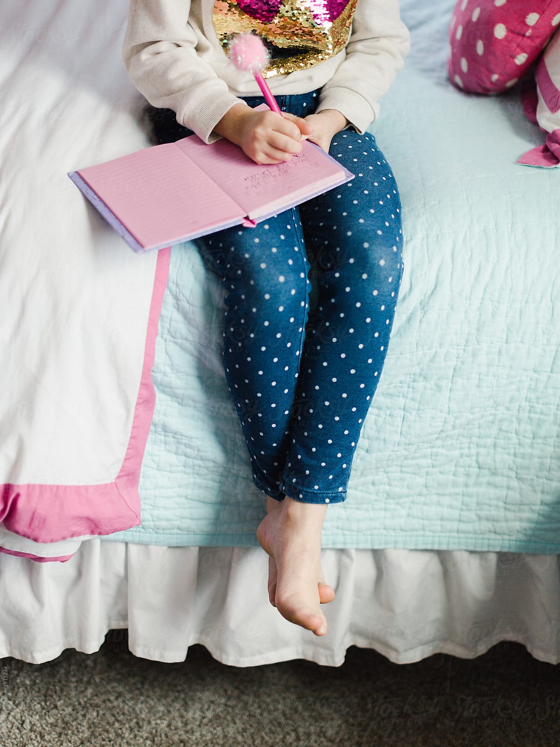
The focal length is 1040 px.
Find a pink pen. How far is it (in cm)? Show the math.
Pixel: (255, 63)
Edge pixels: (238, 34), (297, 157)
Size in pixels = √((297 − 238)² + (157 − 34)²) = 136 px
Real size ≈ 14.6 cm
Distance = focal length × real size ÷ size in pixels = 1040 × 14.6 ÷ 136 = 111.6 cm
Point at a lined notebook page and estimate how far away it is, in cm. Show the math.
Pixel: (263, 177)
Edge pixels: (176, 144), (339, 180)
Size in pixels = √((339 − 176)² + (180 − 144)²) = 167 px
Real size ≈ 17.4 cm
Distance = focal length × real size ÷ size in pixels = 1040 × 17.4 ÷ 167 = 108.4 cm
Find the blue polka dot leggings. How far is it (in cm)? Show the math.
Pixel: (300, 336)
Edge pixels: (288, 495), (318, 91)
Size in pixels = √((318 − 288)² + (495 − 91)²) = 405 px
Real size ≈ 42.7 cm
Distance = focal length × real size ÷ size in pixels = 1040 × 42.7 ÷ 405 = 109.6 cm
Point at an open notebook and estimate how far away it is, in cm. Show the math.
Pixel: (200, 189)
Edge pixels: (88, 198), (353, 175)
Size in pixels = √((353 − 88)² + (198 − 175)²) = 266 px
Real size ≈ 27.3 cm
Distance = focal length × real size ÷ size in pixels = 1040 × 27.3 ÷ 266 = 106.7 cm
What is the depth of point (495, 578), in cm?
126.3
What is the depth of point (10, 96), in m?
1.205
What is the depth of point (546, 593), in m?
1.251
